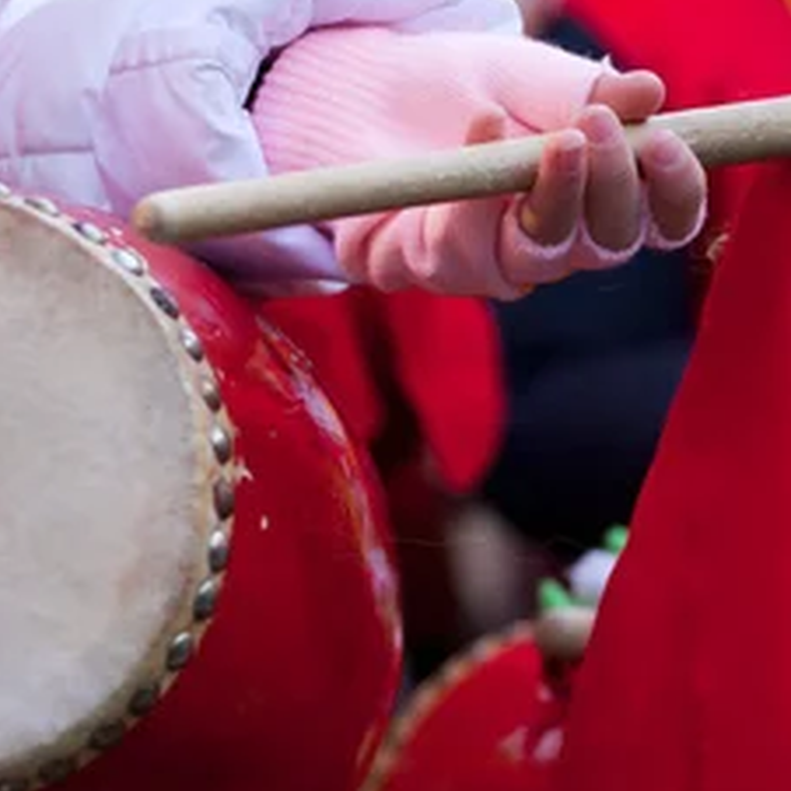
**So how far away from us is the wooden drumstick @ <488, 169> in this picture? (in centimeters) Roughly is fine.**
135 centimeters

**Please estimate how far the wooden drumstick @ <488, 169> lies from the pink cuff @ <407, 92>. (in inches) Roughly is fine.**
5 inches

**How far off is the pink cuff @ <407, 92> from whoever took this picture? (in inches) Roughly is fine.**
58 inches

